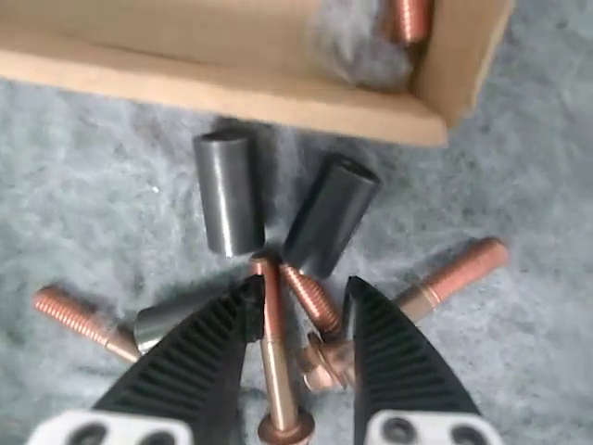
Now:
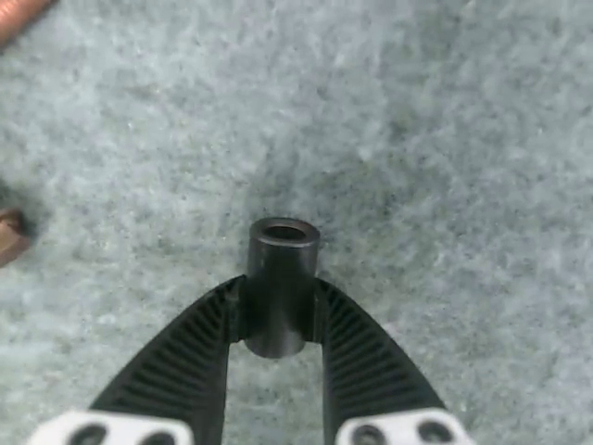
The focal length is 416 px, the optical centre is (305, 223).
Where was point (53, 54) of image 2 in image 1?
[470, 285]
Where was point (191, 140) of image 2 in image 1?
[551, 361]
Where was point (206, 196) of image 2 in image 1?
[544, 399]
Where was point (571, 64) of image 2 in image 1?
out of view
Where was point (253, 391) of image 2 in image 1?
out of view
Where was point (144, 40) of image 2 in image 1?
[548, 289]
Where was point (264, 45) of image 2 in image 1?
out of view
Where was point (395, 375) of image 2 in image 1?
on the gripper
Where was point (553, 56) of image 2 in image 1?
out of view
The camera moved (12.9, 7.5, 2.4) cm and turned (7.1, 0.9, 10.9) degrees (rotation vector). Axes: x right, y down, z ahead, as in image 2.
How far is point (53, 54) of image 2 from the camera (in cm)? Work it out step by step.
Match in image 1: (470, 285)
Lens distortion: small
Corrected for the turn = (470, 285) rotated by (-7.1, -0.9, -10.9) degrees = (480, 305)
Parallax in x = 480 - 53 = 427 px
Pixels from centre = 480 - 305 = 175 px
Depth = (focal length * move right - pixels from centre * move ahead) / parallax = (416 * 12.9 - 175 * 2.4) / 427 = (5366.4 - 420) / 427 = 4946.4 / 427 = 11.6 cm
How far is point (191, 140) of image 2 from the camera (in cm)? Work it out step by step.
Match in image 1: (551, 361)
Lens distortion: small
Corrected for the turn = (551, 361) rotated by (-7.1, -0.9, -10.9) degrees = (580, 368)
Parallax in x = 580 - 191 = 389 px
Pixels from centre = 580 - 305 = 275 px
Depth = (focal length * move right - pixels from centre * move ahead) / parallax = (416 * 12.9 - 275 * 2.4) / 389 = (5366.4 - 660) / 389 = 4706.4 / 389 = 12.1 cm
